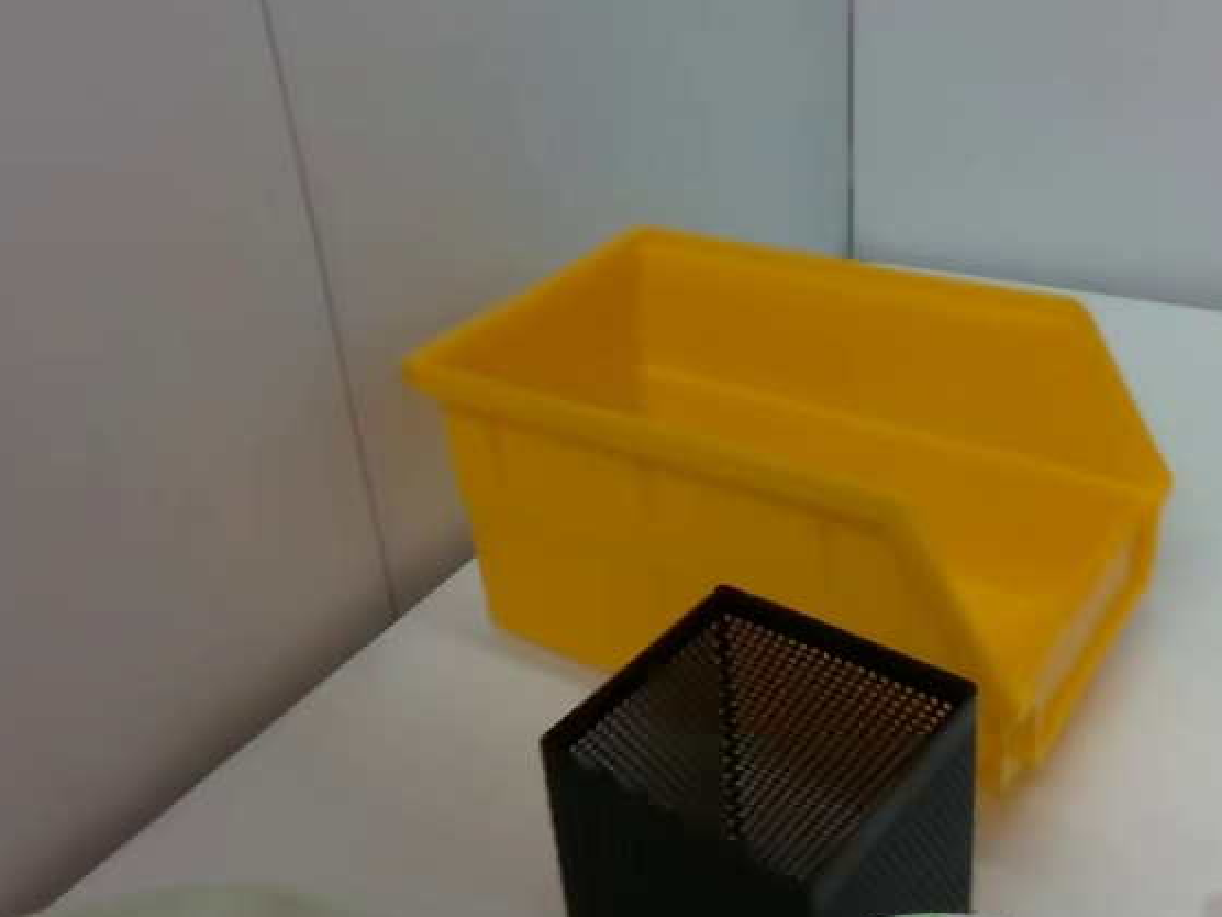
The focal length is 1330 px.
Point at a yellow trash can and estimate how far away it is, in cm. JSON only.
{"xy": [904, 456], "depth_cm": 49.6}
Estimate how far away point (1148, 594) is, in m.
0.498
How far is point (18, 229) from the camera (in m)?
0.379
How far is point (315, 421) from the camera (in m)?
0.487
